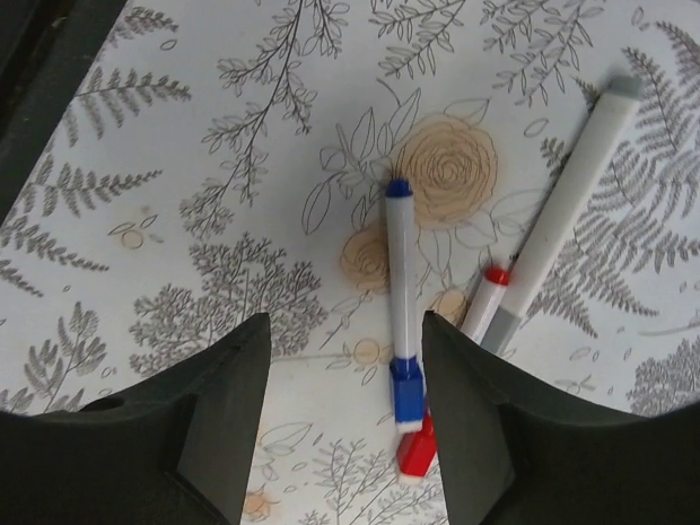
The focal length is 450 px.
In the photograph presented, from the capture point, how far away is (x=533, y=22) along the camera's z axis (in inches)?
5.69

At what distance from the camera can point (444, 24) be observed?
142mm

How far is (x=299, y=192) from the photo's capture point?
0.524ft

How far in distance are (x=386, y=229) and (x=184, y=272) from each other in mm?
78

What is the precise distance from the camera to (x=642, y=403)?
21.5 centimetres

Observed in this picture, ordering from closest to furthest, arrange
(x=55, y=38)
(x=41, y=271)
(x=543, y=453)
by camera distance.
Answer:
(x=543, y=453) < (x=55, y=38) < (x=41, y=271)

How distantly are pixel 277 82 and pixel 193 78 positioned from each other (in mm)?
27

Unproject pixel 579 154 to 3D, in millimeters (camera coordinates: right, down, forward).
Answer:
(82, -39, 158)

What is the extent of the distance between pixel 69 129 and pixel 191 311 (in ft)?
0.248

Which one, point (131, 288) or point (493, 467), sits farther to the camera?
point (131, 288)

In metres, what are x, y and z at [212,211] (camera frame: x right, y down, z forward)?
(-0.049, -0.018, 0.160)

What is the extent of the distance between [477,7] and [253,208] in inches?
3.93

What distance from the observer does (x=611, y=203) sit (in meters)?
0.172

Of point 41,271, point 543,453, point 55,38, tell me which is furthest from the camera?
point 41,271

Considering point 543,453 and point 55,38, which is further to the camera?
point 55,38

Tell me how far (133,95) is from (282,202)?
0.059m

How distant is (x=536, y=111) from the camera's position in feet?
0.511

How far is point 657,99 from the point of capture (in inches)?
6.22

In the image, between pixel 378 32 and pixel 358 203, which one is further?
pixel 358 203

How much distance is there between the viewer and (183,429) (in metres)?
0.073

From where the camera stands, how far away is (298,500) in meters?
0.220

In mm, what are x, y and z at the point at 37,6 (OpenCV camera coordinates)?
(-91, -74, 128)

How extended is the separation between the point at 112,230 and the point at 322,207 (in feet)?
0.250
